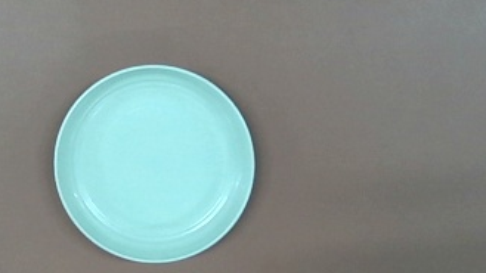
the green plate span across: 19.9 cm.
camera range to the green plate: 58.4 cm.
